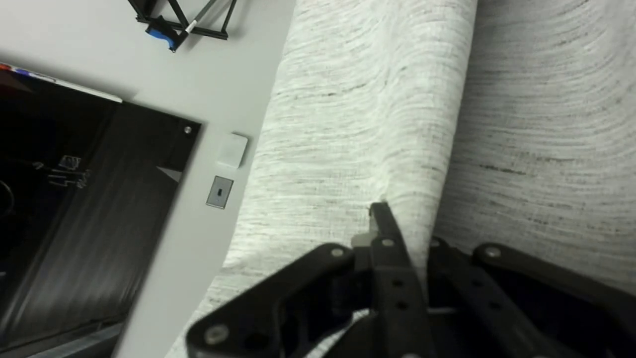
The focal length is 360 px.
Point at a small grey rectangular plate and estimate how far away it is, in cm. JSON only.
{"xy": [221, 185], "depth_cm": 135.8}
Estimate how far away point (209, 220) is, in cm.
132.8
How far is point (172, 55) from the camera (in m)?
1.46
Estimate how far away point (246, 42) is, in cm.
150.0
